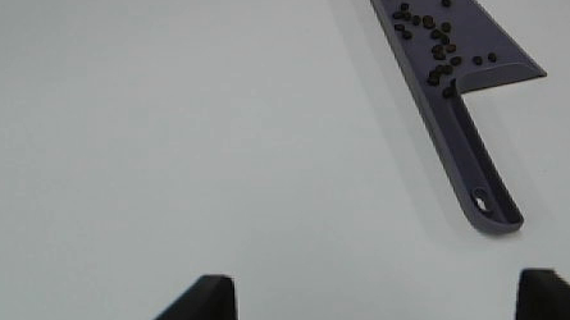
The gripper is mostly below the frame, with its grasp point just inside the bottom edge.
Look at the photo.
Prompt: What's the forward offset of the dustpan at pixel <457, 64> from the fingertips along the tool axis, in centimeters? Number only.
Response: 40.8

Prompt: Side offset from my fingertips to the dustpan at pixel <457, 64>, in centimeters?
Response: 7.7 to the right

